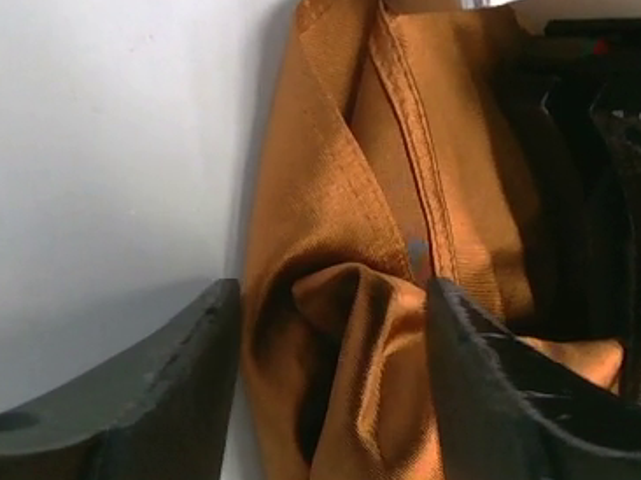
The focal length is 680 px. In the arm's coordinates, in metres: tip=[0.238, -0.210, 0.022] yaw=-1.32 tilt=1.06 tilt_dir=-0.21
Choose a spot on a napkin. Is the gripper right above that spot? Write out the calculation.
Napkin: pixel (358, 384)
Where the gripper would land: (317, 292)
Offset right in the image ~ 0.005 m
Offset up in the image ~ -0.020 m
Image right, in the arm's axes = (cos(yaw), sin(yaw)) = (cos(-1.32), sin(-1.32)) = (0.248, -0.969)
Image up, in the arm's axes = (-sin(yaw), cos(yaw)) = (0.969, 0.248)
Move = offset right * image right + offset up * image up = 0.005 * (0.248, -0.969) + (-0.020) * (0.969, 0.248) = (-0.018, -0.010) m
Target = tip + move = (0.238, -0.210) + (-0.018, -0.010) = (0.220, -0.220) m
Distance to move = sqrt((-0.018)**2 + (-0.010)**2) = 0.021 m
Lined up (within 0.02 m)? 0.021 >= 0.02, so no
